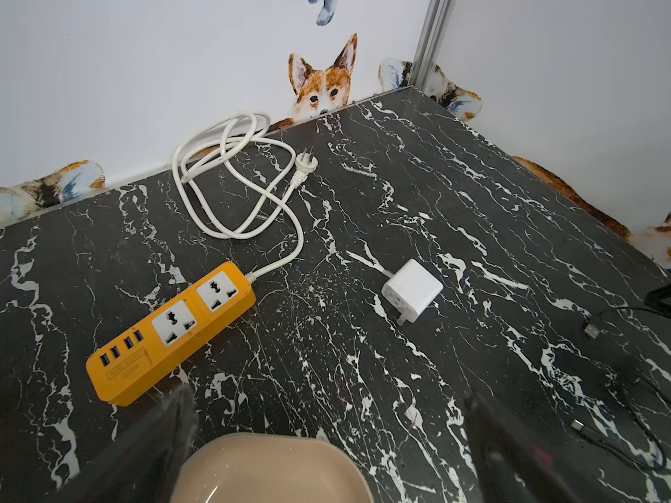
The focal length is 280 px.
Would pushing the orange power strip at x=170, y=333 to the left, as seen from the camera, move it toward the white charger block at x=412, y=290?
no
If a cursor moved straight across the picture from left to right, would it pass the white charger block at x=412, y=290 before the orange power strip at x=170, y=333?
no
